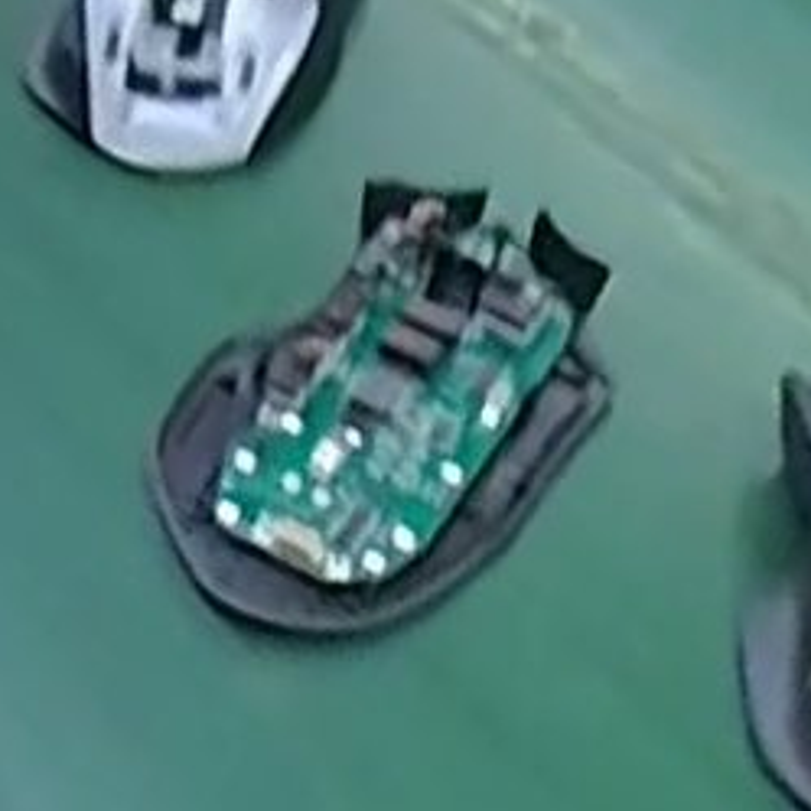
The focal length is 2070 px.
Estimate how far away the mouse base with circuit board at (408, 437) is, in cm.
43.4
